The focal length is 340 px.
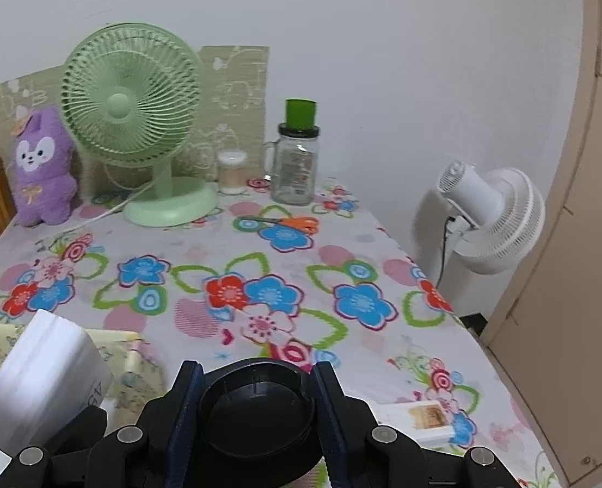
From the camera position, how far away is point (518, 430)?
262 mm

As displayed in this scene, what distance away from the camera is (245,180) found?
0.632 meters

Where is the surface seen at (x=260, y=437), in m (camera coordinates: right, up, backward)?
(-0.012, -0.066, -0.101)

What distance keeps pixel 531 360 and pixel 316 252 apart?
1.192 meters

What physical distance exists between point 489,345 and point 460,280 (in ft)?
1.420

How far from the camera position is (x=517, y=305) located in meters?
1.168

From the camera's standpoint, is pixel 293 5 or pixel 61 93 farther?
pixel 293 5

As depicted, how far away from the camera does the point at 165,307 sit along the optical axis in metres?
0.359

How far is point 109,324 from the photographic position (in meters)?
0.325

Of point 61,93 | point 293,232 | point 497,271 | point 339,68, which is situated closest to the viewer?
point 61,93

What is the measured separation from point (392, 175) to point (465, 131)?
26.1 centimetres

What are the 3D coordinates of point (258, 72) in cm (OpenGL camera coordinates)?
(-7.1, 33.9, -59.2)

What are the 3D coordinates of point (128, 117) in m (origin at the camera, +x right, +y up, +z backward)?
(-0.214, 0.171, -0.370)

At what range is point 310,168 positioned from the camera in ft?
1.901

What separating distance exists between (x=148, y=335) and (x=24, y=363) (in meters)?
0.257

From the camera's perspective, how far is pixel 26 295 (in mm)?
339

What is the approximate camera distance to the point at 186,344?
32.0 cm

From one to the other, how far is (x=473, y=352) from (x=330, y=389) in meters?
0.337

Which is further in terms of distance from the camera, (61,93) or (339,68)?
(339,68)

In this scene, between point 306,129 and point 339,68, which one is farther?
point 339,68

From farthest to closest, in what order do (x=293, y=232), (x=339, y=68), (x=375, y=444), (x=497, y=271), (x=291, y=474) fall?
(x=497, y=271) → (x=339, y=68) → (x=293, y=232) → (x=291, y=474) → (x=375, y=444)

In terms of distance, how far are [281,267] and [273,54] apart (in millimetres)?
426

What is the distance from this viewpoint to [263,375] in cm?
11.8
